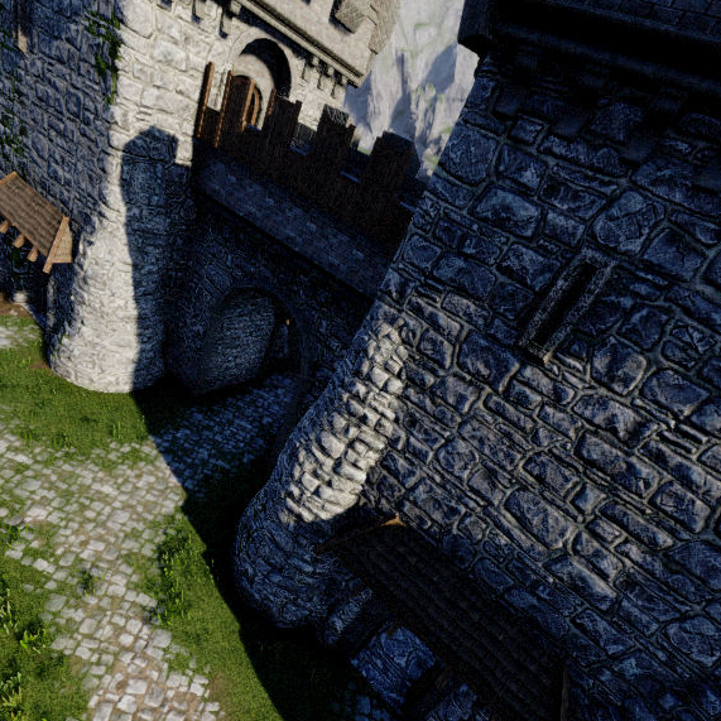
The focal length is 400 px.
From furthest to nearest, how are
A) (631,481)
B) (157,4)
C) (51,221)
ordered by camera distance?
1. (51,221)
2. (157,4)
3. (631,481)

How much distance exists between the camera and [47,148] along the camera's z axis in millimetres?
14493

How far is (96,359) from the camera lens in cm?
1534

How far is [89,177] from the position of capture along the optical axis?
13.4 m

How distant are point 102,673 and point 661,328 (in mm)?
13132

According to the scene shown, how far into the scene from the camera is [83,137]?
518 inches

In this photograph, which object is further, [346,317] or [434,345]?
[346,317]

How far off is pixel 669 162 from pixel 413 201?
915cm

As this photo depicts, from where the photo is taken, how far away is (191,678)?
933 centimetres

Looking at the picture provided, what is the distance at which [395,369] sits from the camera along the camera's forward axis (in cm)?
858

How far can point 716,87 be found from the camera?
205 inches

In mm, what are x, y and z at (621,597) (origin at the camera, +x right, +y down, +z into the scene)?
(4613, 4216, 7146)

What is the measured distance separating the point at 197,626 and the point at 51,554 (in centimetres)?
438

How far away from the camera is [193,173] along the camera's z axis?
1477cm

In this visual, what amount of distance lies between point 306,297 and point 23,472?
10321 millimetres

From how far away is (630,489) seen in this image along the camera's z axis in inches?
267

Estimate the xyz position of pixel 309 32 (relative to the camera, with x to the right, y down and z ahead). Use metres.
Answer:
(-1.84, -11.70, 14.93)

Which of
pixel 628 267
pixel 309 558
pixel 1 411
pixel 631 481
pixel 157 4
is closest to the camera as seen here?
pixel 628 267

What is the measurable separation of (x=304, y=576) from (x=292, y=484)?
9.25 feet

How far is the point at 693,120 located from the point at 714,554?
632cm

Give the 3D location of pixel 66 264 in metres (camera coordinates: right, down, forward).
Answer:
(-11.42, -3.69, 15.42)

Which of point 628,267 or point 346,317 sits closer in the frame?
point 628,267

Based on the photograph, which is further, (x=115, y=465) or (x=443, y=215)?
(x=115, y=465)
